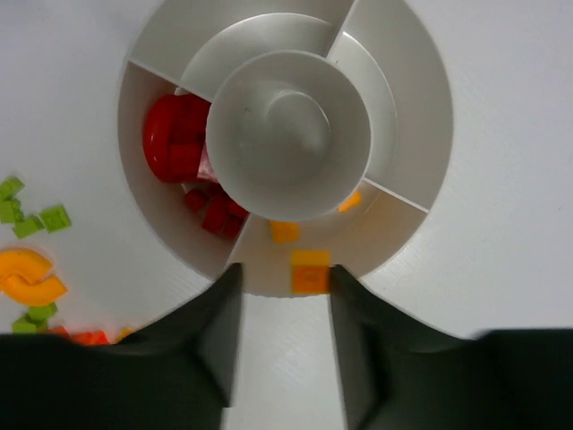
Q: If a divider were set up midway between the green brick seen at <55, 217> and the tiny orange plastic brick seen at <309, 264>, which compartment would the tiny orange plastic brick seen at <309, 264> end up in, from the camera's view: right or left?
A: right
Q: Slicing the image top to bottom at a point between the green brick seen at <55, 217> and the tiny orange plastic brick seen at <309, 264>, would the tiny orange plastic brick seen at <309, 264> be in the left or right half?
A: right
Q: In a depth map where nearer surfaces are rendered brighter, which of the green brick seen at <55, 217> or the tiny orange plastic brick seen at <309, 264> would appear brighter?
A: the tiny orange plastic brick
